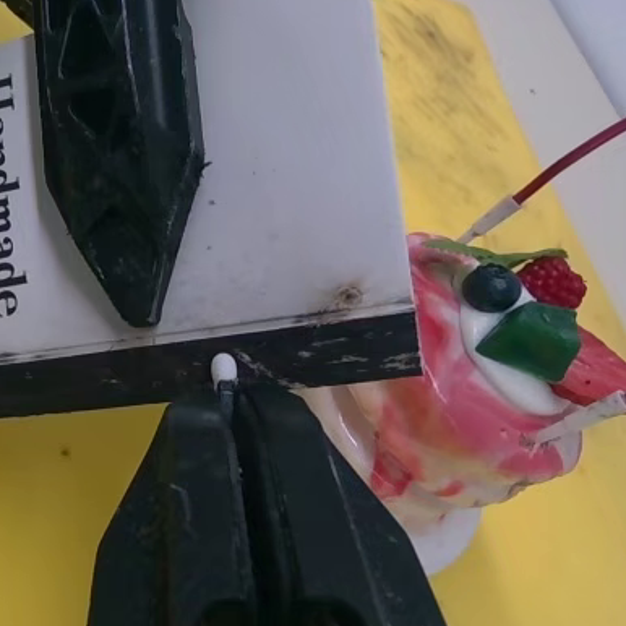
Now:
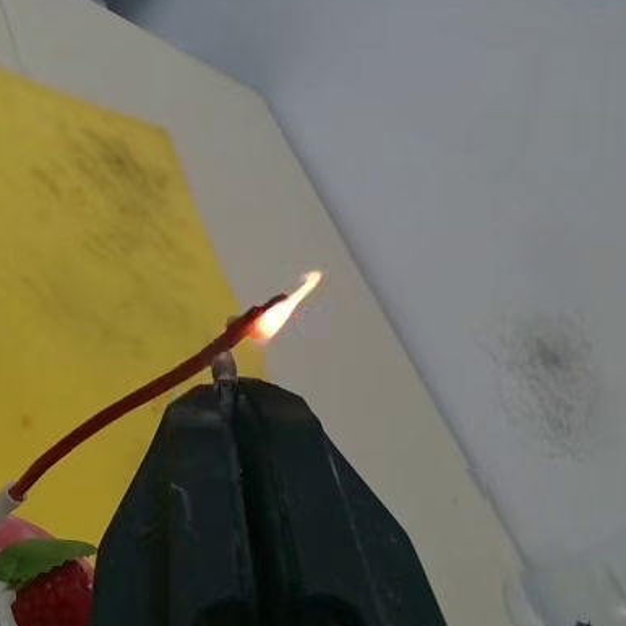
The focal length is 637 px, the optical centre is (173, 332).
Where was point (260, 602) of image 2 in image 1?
on the gripper
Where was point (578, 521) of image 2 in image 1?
out of view
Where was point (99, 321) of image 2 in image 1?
[433, 170]
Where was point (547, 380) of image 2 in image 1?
out of view
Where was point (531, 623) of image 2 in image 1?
out of view
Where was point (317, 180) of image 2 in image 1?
[602, 71]
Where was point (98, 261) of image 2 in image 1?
[425, 120]
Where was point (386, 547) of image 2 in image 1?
on the gripper
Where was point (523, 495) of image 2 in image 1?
out of view
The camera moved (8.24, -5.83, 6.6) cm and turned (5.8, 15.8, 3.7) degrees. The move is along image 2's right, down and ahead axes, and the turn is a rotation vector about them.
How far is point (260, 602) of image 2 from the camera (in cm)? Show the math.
Same point in image 1: it moves with the camera, so can't triangulate
Depth: about 6.6 cm
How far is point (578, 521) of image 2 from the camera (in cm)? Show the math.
Same point in image 1: out of view, so can't triangulate
Depth: about 54.8 cm
